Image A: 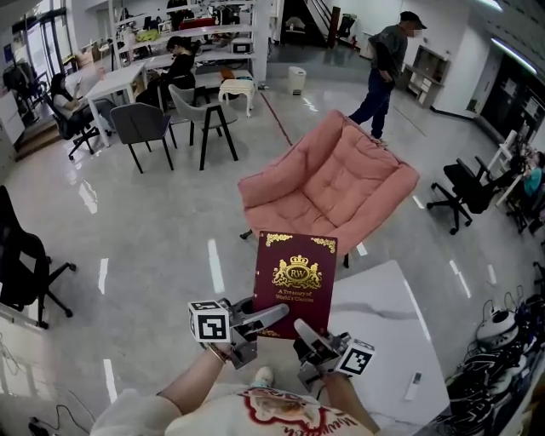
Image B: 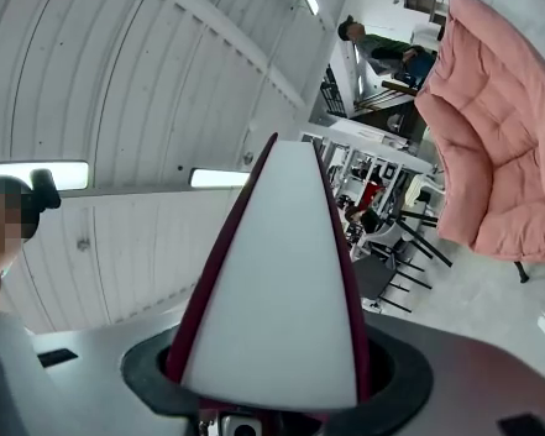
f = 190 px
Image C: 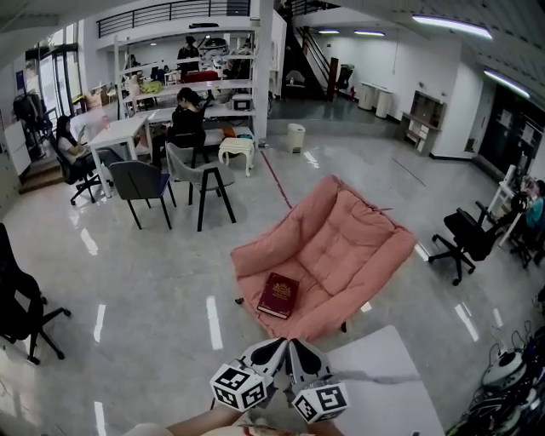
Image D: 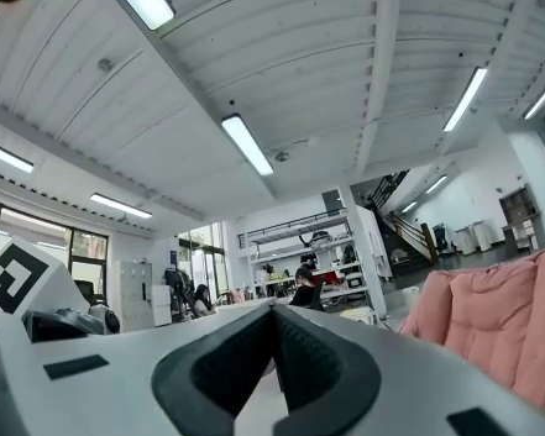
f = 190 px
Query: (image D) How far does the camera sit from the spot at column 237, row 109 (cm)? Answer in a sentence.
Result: I'd say 192cm.
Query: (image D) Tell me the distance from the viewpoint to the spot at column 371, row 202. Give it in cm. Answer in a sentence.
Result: That's 512cm.
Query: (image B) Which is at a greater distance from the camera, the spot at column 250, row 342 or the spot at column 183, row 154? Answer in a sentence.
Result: The spot at column 183, row 154, it's more distant.
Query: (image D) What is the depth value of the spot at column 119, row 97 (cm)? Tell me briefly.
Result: Roughly 137cm.
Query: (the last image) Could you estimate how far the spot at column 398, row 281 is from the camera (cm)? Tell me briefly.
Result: Roughly 401cm.
